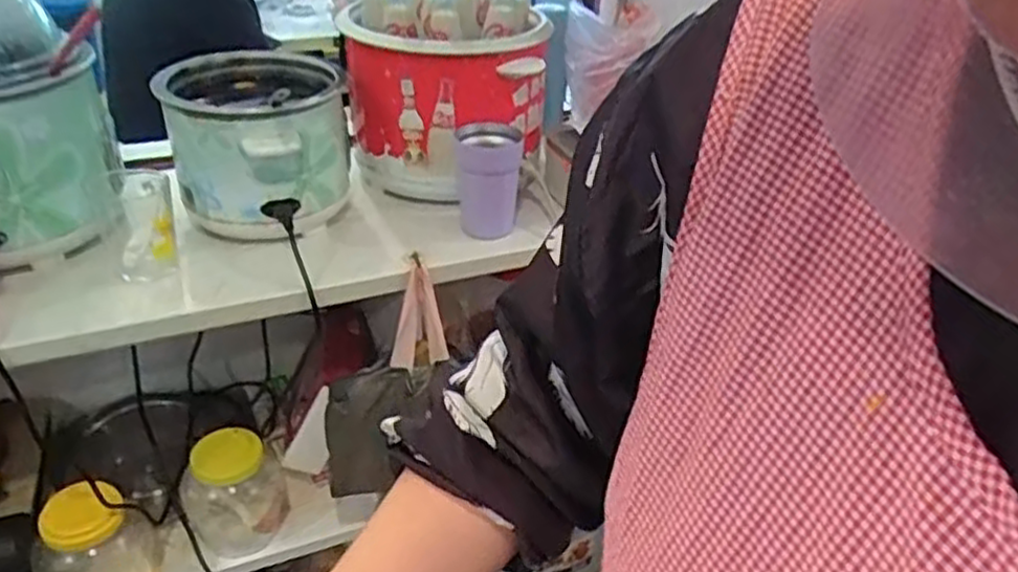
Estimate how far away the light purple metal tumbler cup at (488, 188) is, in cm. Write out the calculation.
Opposite edges: (488, 122), (488, 239)
Physical size ≈ 15.5 cm
Size in the image = 239 − 122 = 117 px
Focal length ≈ 770 px
Depth = focal length × physical size / size in the image = 770 × 15.5 / 117 = 102.0 cm
